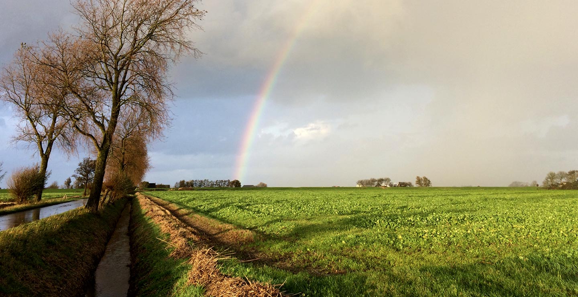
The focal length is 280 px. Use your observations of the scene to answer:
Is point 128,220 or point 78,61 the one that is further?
point 128,220

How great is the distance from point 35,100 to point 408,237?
104 ft

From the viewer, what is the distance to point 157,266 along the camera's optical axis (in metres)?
9.68

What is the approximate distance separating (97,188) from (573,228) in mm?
28716

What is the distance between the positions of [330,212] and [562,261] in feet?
50.2

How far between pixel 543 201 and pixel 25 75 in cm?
6179

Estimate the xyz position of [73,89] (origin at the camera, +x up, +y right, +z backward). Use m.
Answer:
(4.07, -14.76, -19.20)

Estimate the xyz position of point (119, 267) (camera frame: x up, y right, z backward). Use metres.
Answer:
(-5.18, -7.42, -12.27)

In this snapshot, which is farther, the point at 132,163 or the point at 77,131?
the point at 132,163

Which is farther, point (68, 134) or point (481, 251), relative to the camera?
point (68, 134)

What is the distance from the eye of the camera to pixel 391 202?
32.7m

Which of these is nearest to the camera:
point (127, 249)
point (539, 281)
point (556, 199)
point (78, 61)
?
point (539, 281)

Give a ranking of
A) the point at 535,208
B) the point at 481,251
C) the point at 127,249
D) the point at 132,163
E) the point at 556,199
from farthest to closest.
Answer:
the point at 132,163 > the point at 556,199 > the point at 535,208 > the point at 127,249 > the point at 481,251

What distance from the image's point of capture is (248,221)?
1791 centimetres

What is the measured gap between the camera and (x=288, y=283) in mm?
6039

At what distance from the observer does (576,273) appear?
6262 millimetres

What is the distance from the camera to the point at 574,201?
108 ft

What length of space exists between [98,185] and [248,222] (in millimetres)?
12370

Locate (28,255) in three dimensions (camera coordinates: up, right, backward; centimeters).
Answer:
(-340, -833, -897)

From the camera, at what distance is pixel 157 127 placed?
868 inches

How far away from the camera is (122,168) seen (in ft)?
158

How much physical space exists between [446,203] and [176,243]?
1203 inches

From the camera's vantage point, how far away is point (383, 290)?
18.6 feet
